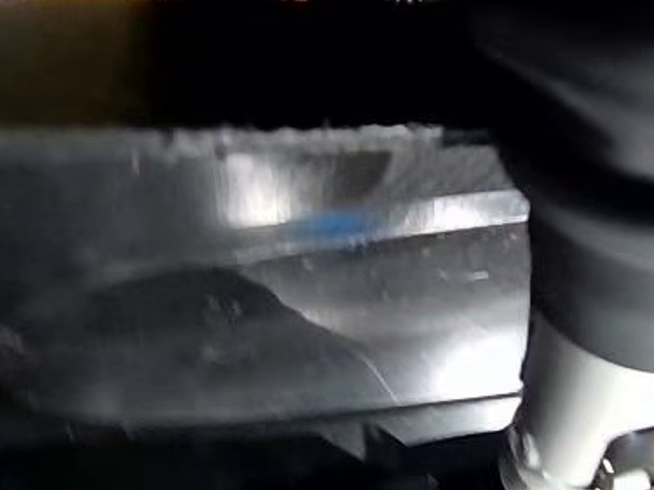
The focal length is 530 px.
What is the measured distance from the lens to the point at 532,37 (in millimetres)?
53

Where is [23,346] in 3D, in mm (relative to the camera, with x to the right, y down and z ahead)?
(-93, 33, 185)

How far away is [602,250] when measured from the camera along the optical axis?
2.58 inches

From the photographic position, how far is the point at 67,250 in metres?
0.172

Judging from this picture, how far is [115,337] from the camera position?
0.184m

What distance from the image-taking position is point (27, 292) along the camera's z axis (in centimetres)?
17.7

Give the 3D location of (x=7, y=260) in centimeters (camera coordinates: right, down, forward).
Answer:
(-8.9, 0.6, 17.2)

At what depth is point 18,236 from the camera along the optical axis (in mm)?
168

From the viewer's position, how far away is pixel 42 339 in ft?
0.605

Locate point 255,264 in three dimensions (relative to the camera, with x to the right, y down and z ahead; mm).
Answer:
(-22, 6, 176)

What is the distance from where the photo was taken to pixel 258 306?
0.597 feet

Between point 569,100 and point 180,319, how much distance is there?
152mm

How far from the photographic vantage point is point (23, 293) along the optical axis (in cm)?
17.7
